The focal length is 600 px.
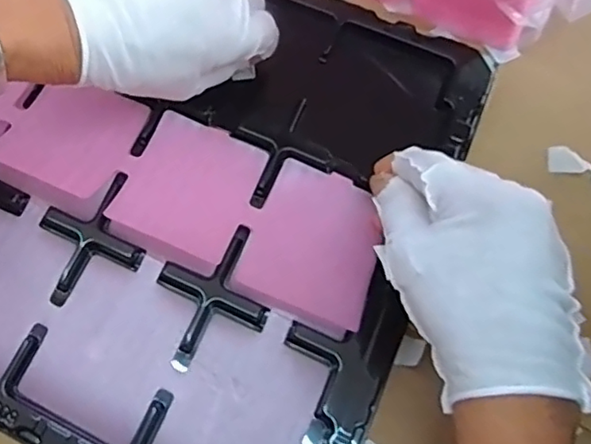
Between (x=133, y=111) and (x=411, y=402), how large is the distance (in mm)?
242

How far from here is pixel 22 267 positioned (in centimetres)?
34.1

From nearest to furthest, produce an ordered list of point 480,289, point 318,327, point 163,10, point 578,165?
point 480,289 → point 163,10 → point 318,327 → point 578,165

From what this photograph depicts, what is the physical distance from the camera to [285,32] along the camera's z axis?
406 millimetres

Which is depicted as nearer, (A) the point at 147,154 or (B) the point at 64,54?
(B) the point at 64,54

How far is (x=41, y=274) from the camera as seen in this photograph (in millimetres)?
340

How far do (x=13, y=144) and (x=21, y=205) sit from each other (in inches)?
1.62

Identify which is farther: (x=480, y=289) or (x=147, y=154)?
(x=147, y=154)

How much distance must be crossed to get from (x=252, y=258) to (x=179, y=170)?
0.07 m

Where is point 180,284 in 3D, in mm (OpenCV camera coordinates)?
(-68, 37, 348)

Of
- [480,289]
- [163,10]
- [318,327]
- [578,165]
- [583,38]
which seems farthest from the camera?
[583,38]

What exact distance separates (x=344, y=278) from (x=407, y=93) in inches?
6.82

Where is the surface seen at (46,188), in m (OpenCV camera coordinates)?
(-0.155, -0.020, 0.353)

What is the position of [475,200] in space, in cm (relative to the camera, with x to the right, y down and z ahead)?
(7.8, -1.0, 28.5)

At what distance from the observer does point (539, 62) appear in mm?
435

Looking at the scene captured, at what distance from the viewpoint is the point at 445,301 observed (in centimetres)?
28.0

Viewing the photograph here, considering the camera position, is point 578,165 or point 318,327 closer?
point 318,327

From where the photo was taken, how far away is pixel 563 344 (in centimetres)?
27.9

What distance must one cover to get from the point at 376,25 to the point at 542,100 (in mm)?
120

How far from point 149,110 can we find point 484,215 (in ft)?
0.70

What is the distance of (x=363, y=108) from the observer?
0.47 metres

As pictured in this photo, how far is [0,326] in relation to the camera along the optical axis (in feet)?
1.07

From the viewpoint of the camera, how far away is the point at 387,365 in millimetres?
345
